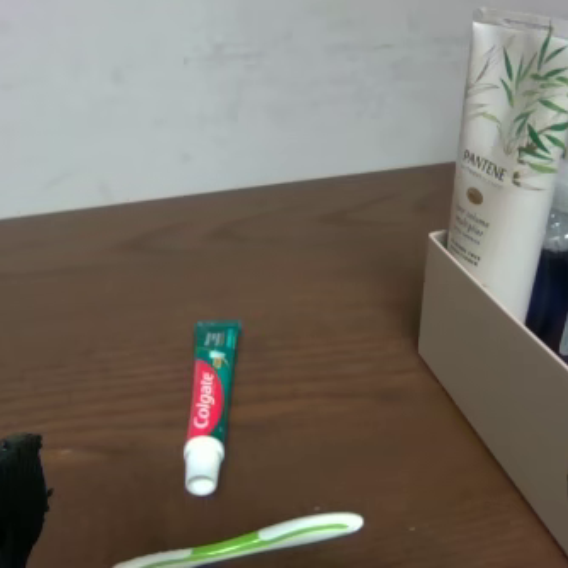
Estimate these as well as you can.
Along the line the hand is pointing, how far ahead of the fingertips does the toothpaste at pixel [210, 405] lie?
About 17.3 cm.
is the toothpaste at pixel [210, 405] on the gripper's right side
No.
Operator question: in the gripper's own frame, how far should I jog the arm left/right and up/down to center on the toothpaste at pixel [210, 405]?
4.9 cm to the left, 13.7 cm down.
